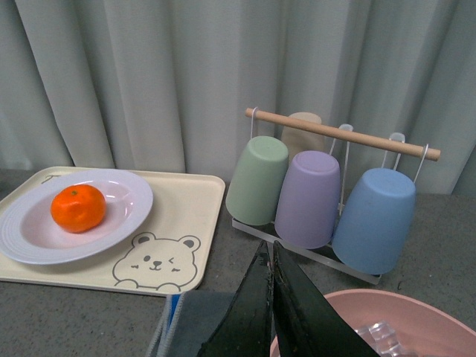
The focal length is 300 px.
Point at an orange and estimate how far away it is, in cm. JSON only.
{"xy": [78, 207], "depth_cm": 43.4}
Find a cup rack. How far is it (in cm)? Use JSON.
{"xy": [396, 144], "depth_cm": 35.7}
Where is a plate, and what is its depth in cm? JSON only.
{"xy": [32, 239], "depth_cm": 42.3}
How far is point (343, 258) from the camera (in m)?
0.352
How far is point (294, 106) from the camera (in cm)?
52.9
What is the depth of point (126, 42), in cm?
43.6
